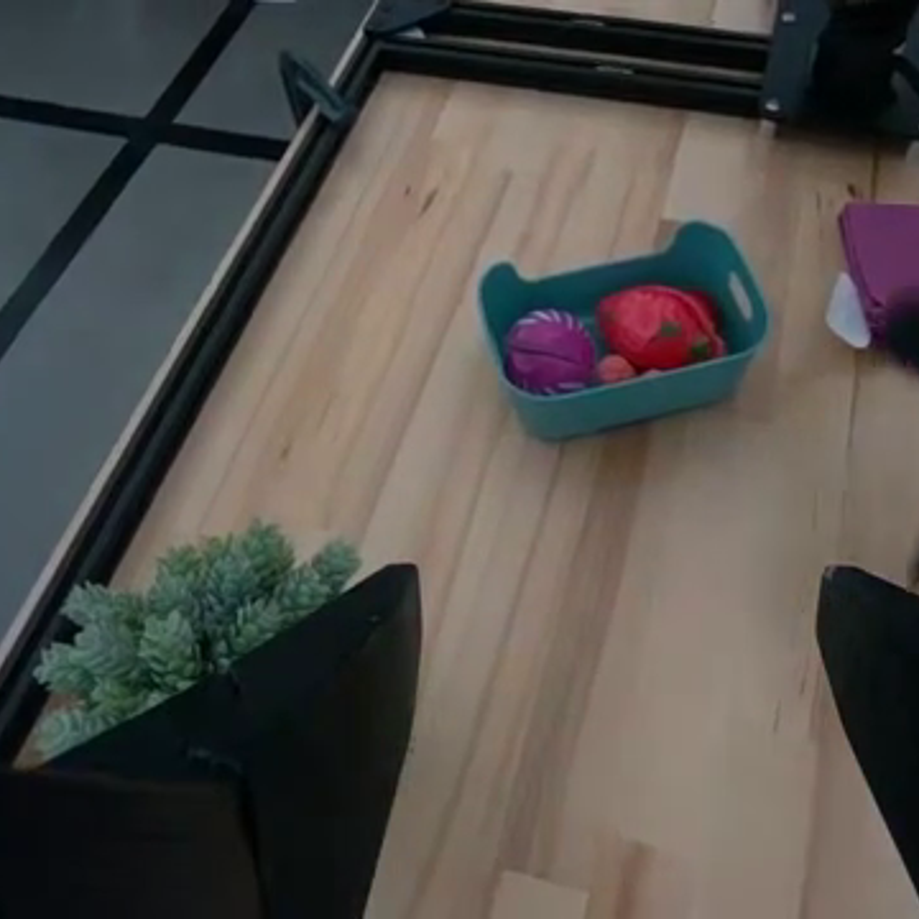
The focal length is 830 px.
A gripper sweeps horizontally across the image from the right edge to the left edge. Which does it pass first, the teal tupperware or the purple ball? the teal tupperware
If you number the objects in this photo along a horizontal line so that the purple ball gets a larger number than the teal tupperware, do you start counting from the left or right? right
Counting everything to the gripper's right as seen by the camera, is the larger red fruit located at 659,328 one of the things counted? yes
